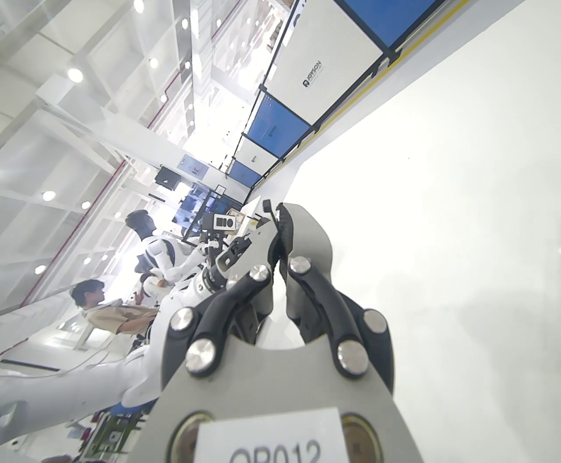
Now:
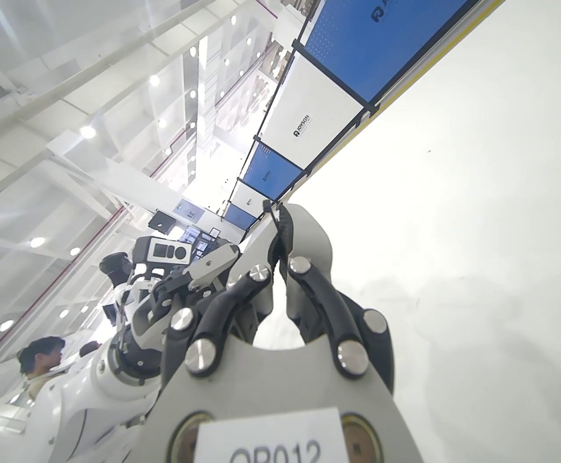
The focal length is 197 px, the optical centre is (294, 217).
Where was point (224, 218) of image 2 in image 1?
[229, 175]
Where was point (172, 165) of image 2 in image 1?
[169, 115]
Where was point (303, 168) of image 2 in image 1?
[311, 124]
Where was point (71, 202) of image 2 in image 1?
[74, 154]
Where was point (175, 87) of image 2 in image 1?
[164, 14]
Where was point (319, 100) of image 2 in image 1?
[332, 42]
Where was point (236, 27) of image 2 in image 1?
out of view
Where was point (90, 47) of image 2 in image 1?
out of view
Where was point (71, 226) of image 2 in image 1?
[78, 178]
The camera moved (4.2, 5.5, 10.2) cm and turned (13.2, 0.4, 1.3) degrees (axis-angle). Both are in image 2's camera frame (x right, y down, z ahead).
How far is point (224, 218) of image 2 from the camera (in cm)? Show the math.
In image 1: (229, 175)
Lens distortion: small
With the camera's turn undone = (229, 175) rotated by (-13.2, -0.4, -1.3) degrees = (228, 222)
Shift in x = 228 - 224 = 4 px, too small to triangulate
Depth: about 440.0 cm
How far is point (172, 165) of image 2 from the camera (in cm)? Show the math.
In image 1: (169, 115)
Lens distortion: small
With the camera's turn undone = (169, 115) rotated by (-13.2, -0.4, -1.3) degrees = (176, 169)
Shift in x = 176 - 172 = 4 px, too small to triangulate
Depth: about 492.2 cm
